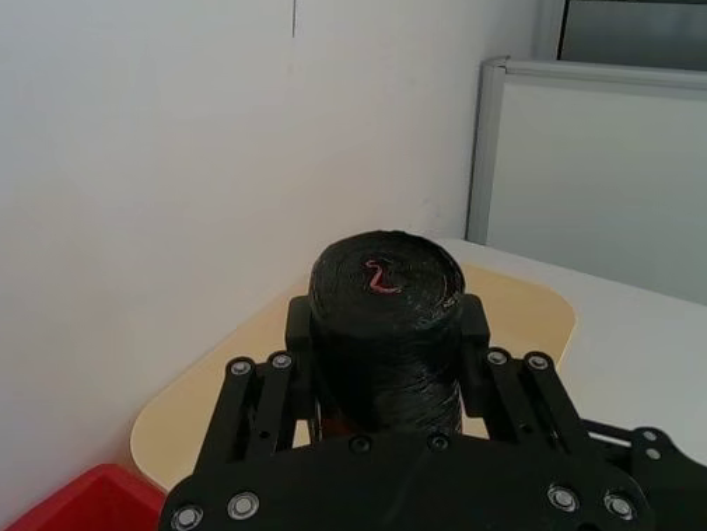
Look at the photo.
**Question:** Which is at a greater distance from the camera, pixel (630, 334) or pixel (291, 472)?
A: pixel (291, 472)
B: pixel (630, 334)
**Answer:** B

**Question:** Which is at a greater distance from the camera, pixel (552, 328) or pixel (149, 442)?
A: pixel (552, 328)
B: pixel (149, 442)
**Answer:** A

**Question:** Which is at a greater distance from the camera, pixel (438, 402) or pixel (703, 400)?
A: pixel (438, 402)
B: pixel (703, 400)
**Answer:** B

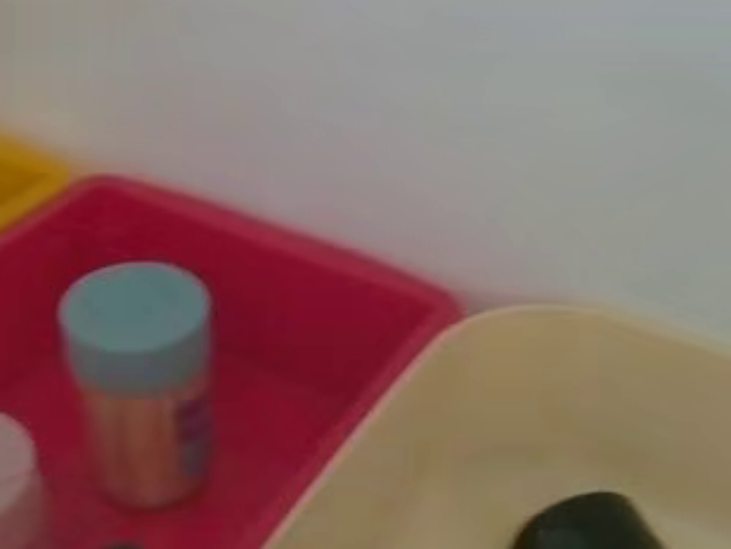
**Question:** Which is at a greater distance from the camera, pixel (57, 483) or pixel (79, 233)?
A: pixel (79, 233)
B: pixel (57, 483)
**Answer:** A

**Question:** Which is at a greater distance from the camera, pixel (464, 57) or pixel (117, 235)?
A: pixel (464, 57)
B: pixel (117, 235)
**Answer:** B

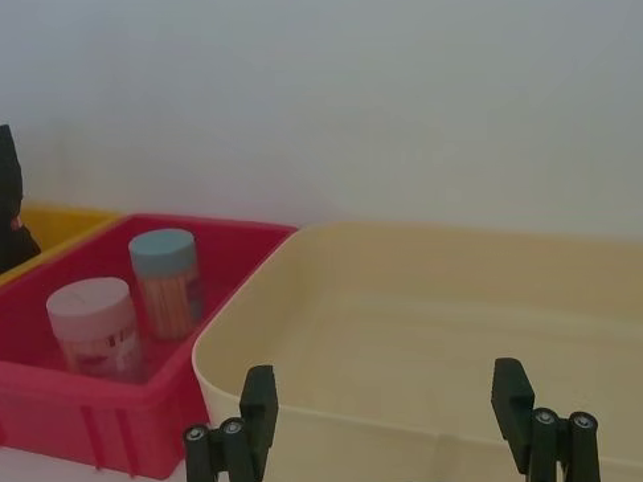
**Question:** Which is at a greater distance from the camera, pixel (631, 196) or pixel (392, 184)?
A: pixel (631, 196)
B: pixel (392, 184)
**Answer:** B

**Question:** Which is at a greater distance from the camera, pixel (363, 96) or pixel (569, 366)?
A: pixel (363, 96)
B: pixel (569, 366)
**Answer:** A

